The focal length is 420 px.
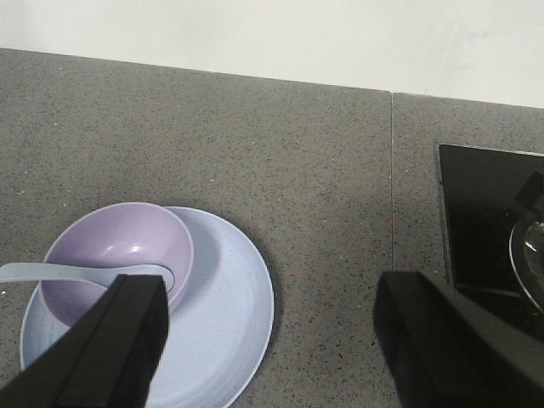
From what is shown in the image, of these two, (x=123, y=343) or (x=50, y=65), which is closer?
(x=123, y=343)

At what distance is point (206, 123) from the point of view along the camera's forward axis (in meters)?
0.57

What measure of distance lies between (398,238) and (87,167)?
379 mm

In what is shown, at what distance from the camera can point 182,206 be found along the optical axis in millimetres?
443

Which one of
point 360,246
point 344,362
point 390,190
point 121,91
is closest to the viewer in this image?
point 344,362

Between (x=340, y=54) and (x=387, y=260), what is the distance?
30.1 centimetres

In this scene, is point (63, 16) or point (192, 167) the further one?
point (63, 16)

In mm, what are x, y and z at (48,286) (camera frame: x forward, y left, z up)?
(366, 194, -82)

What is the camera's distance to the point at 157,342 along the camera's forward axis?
97mm

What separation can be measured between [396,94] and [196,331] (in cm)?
43.1

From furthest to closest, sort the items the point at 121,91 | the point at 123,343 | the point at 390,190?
the point at 121,91 > the point at 390,190 > the point at 123,343

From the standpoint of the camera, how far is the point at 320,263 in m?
0.44

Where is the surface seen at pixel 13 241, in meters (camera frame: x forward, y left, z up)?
(0.453, 0.279, -0.054)

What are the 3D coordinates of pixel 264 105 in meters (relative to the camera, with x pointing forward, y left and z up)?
(0.597, 0.014, 0.121)

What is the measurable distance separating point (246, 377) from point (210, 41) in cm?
45.7

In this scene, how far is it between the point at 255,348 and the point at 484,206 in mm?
308

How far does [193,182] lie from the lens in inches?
19.96

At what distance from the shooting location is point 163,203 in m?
0.49

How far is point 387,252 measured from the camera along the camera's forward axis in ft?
1.48

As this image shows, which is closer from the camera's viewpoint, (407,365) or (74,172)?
(407,365)

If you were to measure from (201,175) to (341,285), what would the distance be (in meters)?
0.21

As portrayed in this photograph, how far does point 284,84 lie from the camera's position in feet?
2.06

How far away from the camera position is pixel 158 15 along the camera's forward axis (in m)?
0.59
